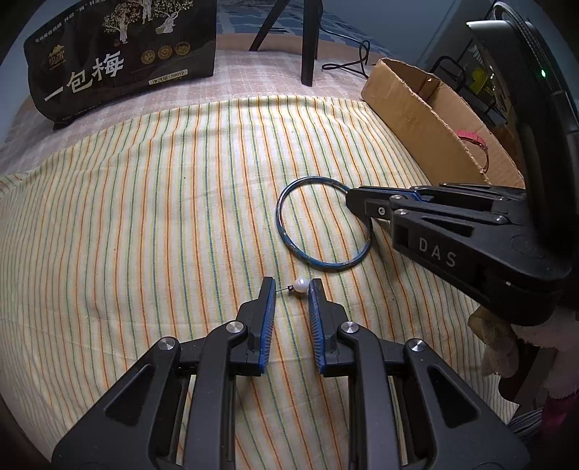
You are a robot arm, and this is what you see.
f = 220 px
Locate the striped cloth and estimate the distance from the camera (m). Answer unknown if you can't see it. (x=145, y=217), 0.125 m
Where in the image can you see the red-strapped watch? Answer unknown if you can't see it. unknown
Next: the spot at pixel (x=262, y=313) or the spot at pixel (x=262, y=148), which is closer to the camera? spot at pixel (x=262, y=313)
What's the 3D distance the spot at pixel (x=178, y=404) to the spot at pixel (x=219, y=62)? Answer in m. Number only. 0.342
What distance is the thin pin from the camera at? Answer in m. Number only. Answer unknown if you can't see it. 0.126
